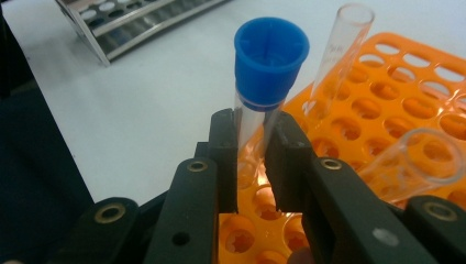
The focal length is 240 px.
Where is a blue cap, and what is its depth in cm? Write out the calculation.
Position in the image: (270, 41)
Opposite edges: (271, 18), (271, 109)
Apparent size = 109 - 18 = 91 px
True size ~ 2.5 cm
Depth = focal length * true size / apparent size = 240 * 2.5 / 91 = 6.6 cm
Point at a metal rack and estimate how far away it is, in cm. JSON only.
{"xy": [113, 23], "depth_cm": 26.0}
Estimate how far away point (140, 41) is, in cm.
29.2
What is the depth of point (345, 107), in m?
0.155
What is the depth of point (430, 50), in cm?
17.9
